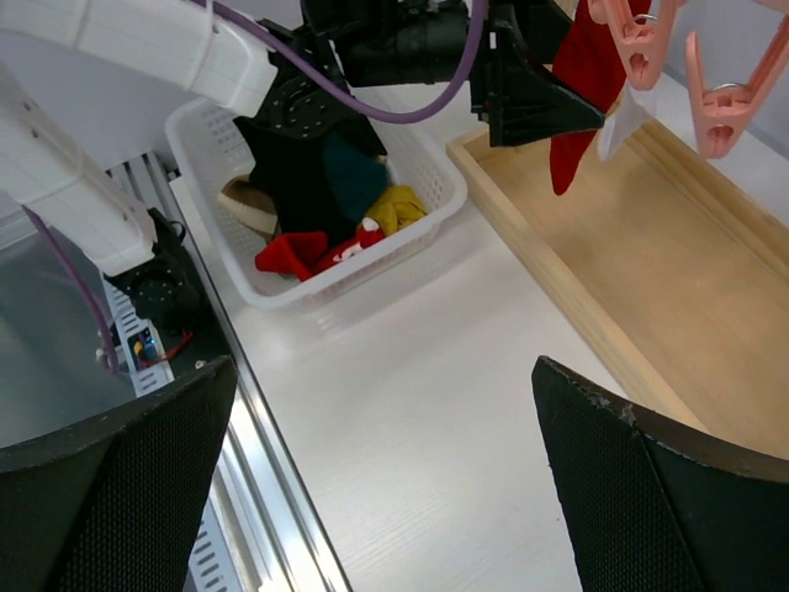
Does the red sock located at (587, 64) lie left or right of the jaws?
Right, no doubt.

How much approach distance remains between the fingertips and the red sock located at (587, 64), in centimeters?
The red sock located at (587, 64) is 28.4 cm ahead.

